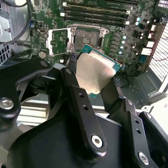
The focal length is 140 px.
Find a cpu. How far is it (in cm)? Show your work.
Pixel: (94, 71)
Edge pixels: (76, 61), (108, 81)
Span in the image = √((108 - 76)² + (81 - 61)²) = 38 px
Physical span ≈ 4.0 cm
Distance = focal length · physical span / span in the image = 140 · 4.0 / 38 = 14.7 cm
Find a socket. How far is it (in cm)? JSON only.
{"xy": [87, 39], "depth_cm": 35.0}
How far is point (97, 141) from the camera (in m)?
0.063
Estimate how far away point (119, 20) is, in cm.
32.2
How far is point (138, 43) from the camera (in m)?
0.355
